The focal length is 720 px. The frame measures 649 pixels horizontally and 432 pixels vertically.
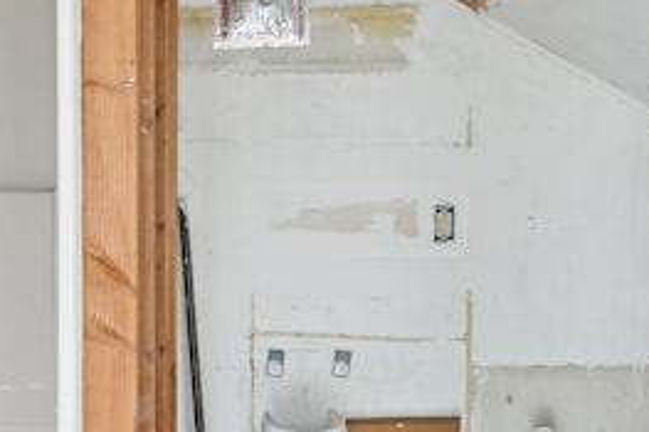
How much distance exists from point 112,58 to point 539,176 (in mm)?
1491

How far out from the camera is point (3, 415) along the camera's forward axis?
1.93m

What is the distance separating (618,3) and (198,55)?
1.08 meters

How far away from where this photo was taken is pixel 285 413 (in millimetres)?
2149

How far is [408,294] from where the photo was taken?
220cm

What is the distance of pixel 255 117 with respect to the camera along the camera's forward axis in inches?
83.9

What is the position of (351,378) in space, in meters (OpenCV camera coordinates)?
(0.07, 0.49, 2.18)

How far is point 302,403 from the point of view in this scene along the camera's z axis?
85.0 inches

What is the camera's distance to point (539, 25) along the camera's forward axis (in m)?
2.11

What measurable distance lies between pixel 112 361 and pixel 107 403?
7cm

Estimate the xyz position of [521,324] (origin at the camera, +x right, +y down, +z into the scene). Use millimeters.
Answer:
(565, 324, 2259)

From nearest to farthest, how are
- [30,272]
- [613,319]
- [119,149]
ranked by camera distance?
[119,149] < [30,272] < [613,319]

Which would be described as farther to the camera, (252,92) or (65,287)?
(252,92)

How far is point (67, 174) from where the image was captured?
3.67 feet

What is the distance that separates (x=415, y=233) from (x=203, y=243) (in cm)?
63

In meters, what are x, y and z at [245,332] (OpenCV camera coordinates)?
(-0.25, 0.35, 2.13)

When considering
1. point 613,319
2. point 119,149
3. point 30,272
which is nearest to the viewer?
point 119,149

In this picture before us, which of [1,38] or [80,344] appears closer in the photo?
[80,344]

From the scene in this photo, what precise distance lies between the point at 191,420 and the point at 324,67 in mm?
1114

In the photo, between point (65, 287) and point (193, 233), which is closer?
point (65, 287)

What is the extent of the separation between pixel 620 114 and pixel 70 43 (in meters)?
1.70

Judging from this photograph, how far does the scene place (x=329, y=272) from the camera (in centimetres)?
216

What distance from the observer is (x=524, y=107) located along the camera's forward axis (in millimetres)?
2242
